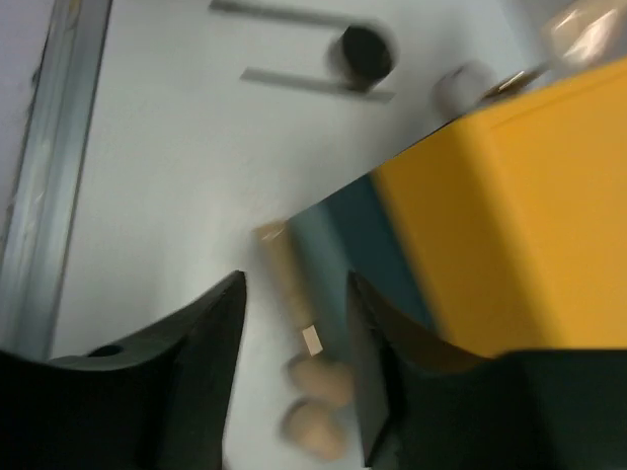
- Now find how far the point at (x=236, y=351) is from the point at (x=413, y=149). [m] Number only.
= 0.122
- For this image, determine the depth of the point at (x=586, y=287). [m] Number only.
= 0.171
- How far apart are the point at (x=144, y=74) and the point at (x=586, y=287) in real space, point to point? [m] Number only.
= 0.356
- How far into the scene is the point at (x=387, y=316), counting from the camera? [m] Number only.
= 0.099
